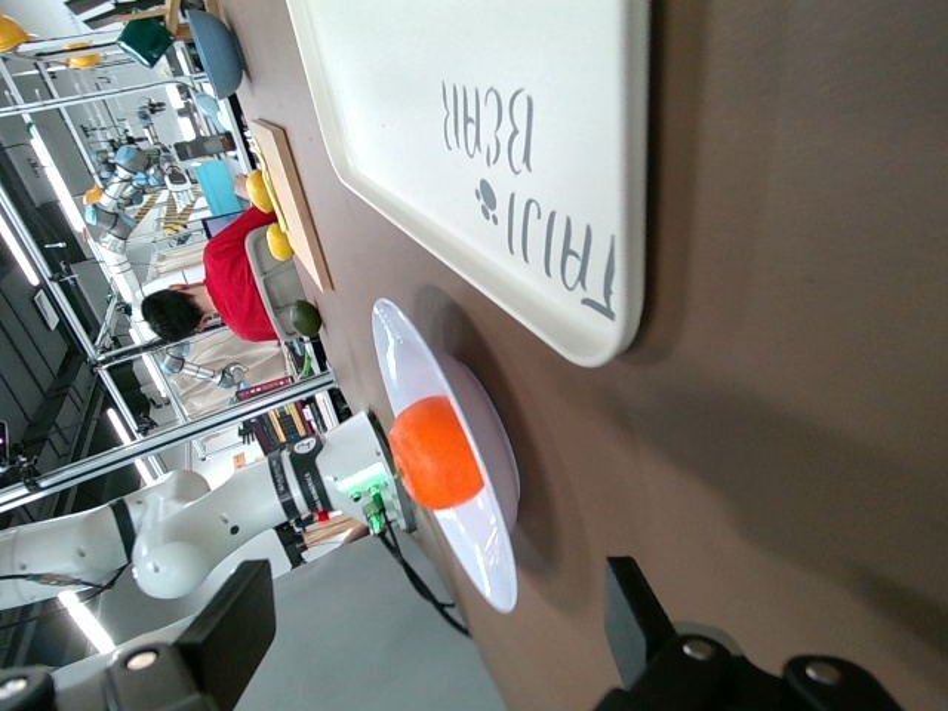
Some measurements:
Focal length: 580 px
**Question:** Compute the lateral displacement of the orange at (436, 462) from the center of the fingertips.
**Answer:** 1.3 centimetres left

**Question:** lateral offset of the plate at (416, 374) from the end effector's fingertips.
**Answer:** 3.1 centimetres left

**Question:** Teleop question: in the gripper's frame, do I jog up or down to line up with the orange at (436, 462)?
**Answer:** down

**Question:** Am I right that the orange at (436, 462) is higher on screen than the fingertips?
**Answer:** yes

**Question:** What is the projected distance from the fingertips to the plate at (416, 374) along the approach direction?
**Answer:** 26.1 centimetres

